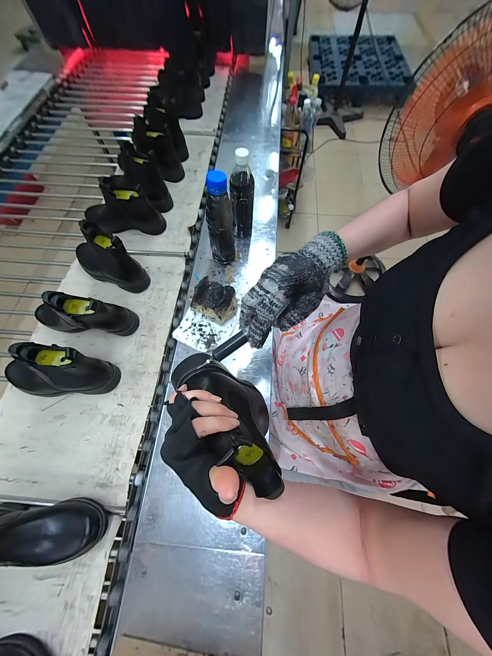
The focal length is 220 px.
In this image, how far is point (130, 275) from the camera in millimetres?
561

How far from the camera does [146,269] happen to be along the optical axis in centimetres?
63.1

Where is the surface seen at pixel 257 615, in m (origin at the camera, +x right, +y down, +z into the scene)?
(0.019, 0.464, 0.348)

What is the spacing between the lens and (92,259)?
0.57 m

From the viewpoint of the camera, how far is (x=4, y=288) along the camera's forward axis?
0.71 m

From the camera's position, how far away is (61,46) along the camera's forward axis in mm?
1067

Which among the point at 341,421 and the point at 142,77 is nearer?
the point at 341,421

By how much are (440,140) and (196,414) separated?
1.09 metres

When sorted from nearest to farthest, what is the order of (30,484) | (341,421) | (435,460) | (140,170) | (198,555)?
(435,460) → (341,421) → (198,555) → (30,484) → (140,170)

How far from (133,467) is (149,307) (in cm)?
37.0

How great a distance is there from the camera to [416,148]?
0.72m

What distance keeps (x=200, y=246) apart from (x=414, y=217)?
492 millimetres

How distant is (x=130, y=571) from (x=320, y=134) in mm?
2749

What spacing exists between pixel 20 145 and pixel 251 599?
5.155ft

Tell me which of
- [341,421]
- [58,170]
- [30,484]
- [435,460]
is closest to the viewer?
[435,460]

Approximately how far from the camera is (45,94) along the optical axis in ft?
3.17

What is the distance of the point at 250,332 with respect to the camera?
0.884ft

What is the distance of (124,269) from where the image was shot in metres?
0.55

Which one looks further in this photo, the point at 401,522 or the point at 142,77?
the point at 142,77

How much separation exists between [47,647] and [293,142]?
1763 mm

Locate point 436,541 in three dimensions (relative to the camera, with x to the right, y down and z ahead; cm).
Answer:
(15.7, 17.6, 17.8)

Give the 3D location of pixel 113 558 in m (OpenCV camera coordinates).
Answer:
(-0.238, 0.415, 0.388)
